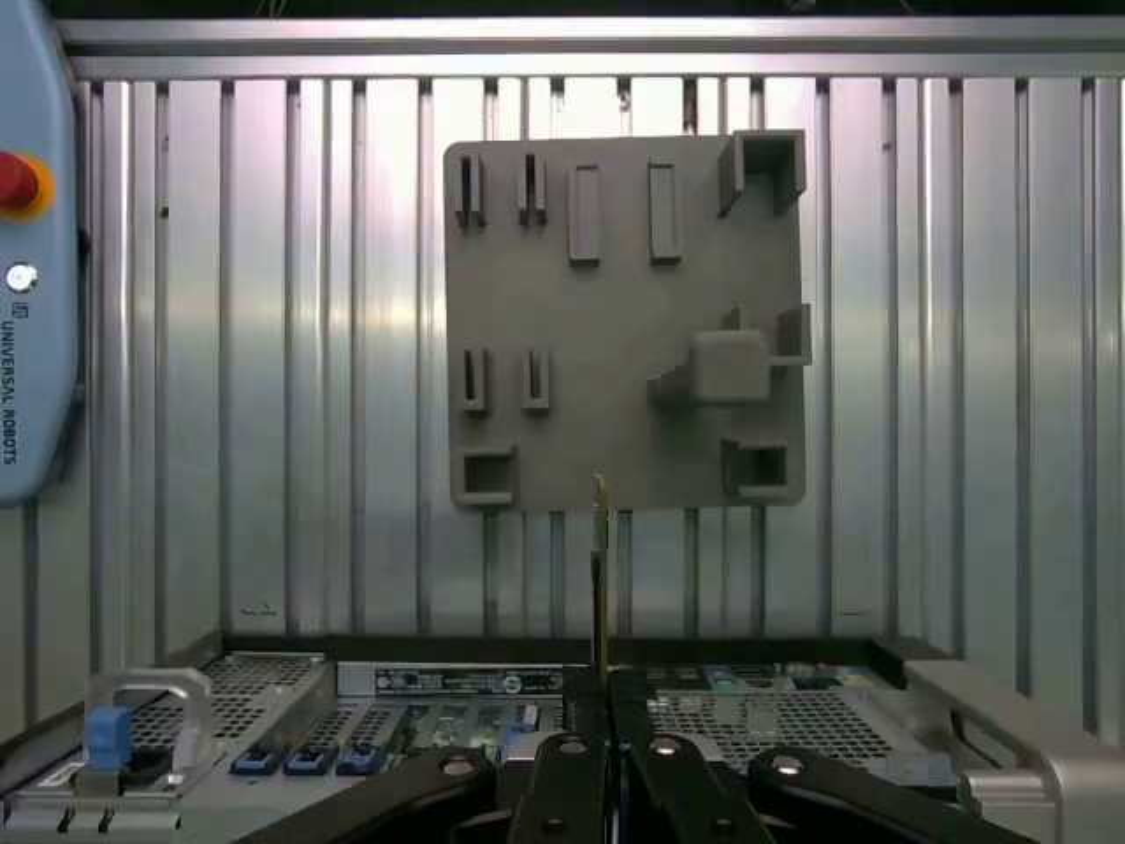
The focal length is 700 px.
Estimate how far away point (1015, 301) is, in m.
0.412
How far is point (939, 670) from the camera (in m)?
0.339
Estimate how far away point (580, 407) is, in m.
0.407
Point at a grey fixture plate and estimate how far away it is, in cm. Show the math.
Pixel: (617, 315)
Edges: (621, 137), (633, 508)
Span in pixels = √((633 − 621)² + (508 − 137)²) = 371 px
Real span ≈ 21.7 cm
Distance from the camera = focal length × real span / span in pixels = 700 × 21.7 / 371 = 40.9 cm
